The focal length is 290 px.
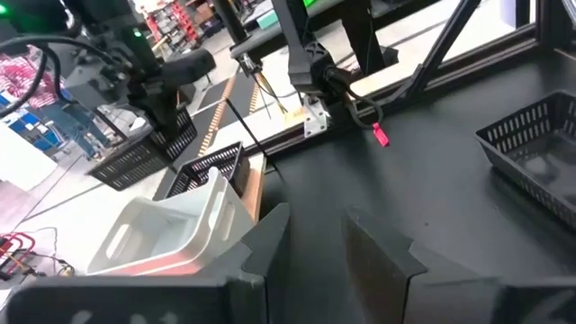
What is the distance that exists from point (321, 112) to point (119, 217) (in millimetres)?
427

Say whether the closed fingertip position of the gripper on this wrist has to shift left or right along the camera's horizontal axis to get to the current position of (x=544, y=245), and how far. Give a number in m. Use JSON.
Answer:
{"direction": "right", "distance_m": 0.243}

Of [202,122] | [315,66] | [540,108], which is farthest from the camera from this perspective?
[202,122]

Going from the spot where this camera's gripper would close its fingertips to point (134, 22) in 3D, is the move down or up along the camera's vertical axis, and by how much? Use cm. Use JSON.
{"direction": "up", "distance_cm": 17.9}

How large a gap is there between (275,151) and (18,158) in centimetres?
551.9

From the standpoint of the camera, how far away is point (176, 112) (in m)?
0.40

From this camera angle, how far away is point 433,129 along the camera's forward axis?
467 millimetres

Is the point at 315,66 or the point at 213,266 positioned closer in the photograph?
the point at 213,266

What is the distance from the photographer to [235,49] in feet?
2.94

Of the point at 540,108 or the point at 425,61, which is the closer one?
the point at 540,108

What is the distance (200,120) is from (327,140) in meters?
3.11

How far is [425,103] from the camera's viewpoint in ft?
1.70

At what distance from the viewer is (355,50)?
0.86 meters

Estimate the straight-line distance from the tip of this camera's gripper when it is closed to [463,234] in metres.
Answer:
0.30

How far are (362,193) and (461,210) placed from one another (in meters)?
0.14

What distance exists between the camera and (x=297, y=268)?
16.06 inches

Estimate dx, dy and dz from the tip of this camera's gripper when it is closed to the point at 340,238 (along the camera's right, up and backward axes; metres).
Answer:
(0.060, -0.084, -0.299)

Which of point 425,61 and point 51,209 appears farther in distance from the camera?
point 51,209

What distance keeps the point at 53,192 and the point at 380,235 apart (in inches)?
215.62

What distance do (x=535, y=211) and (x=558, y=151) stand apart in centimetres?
9.1

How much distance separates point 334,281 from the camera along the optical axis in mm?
369

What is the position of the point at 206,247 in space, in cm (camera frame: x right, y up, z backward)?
(-9.5, -9.3, -33.0)

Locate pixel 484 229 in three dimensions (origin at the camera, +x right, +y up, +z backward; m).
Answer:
(0.218, -0.073, -0.325)

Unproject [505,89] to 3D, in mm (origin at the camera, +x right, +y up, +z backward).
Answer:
(336, 118, -451)

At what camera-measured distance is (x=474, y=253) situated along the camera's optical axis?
1.027 ft

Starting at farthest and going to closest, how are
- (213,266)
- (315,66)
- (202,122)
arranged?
(202,122), (315,66), (213,266)

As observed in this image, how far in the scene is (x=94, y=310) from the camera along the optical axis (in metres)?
0.04
